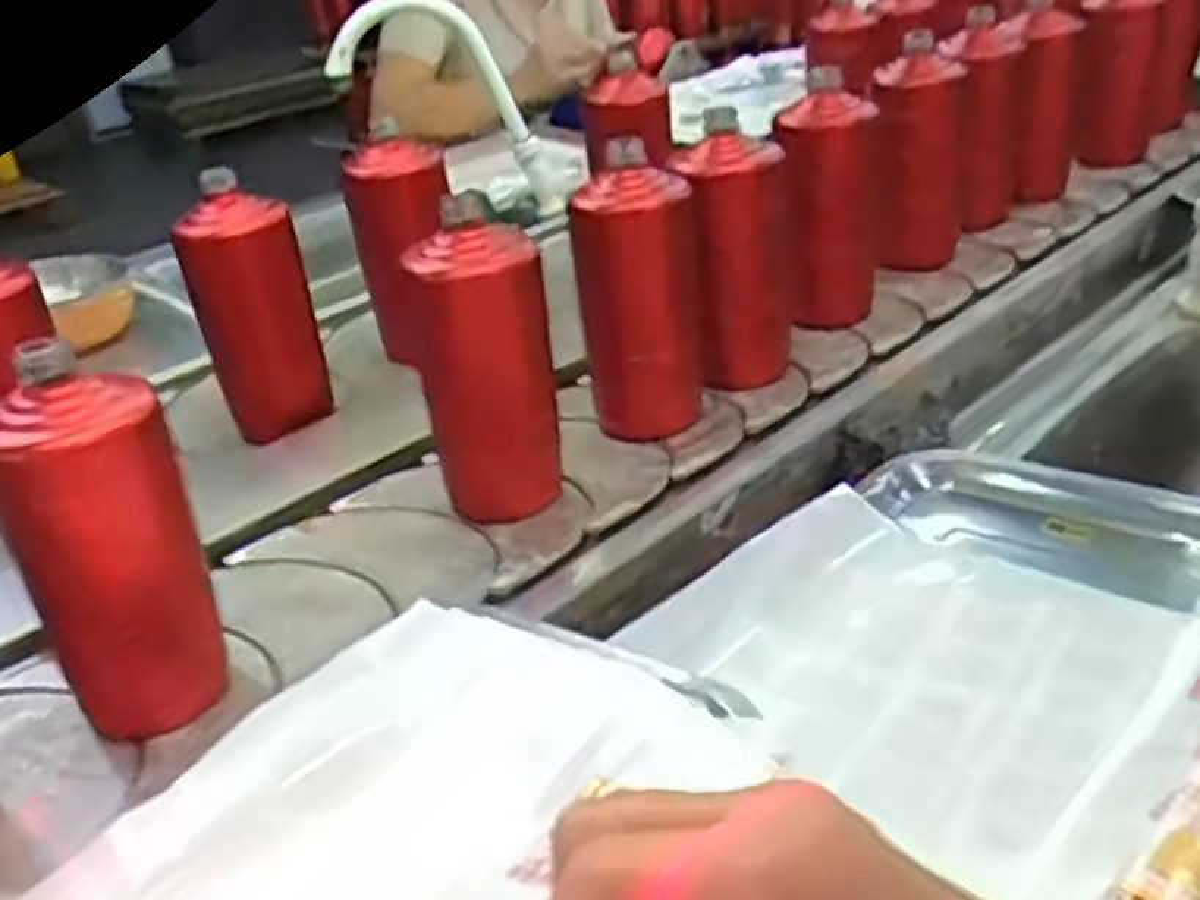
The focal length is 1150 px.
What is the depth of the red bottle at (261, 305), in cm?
82.9
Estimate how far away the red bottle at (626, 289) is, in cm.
76.9
